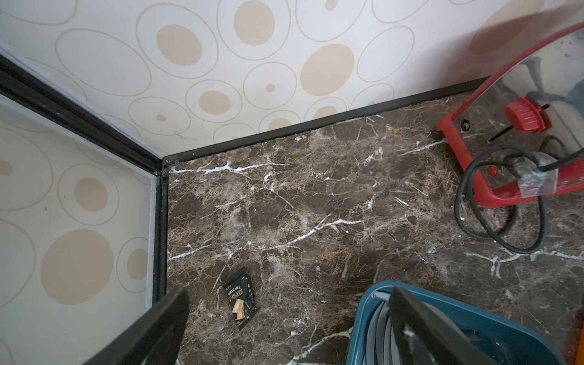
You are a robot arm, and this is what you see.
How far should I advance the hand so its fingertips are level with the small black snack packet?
Still 176 mm.
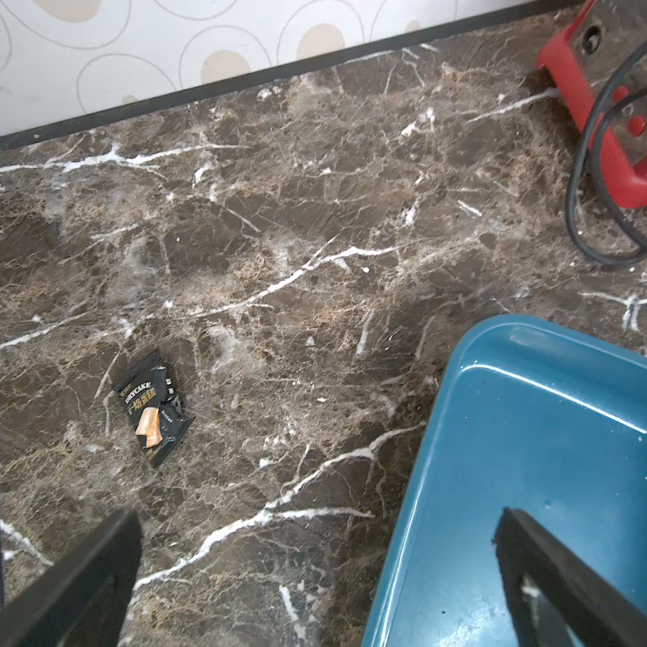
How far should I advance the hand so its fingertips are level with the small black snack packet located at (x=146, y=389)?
Still 184 mm.
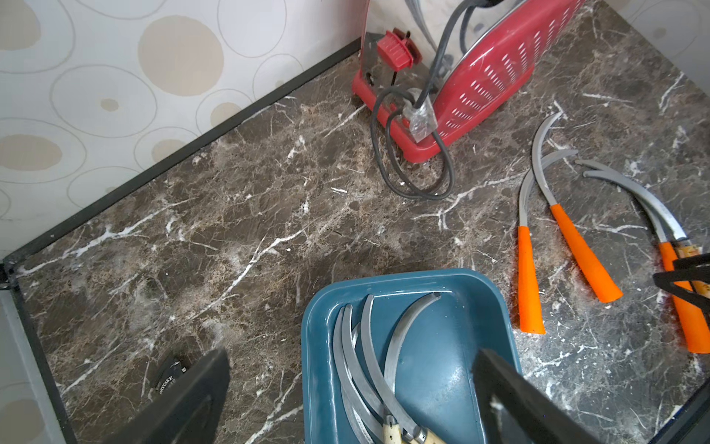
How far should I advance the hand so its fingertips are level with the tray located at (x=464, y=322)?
Still 193 mm.
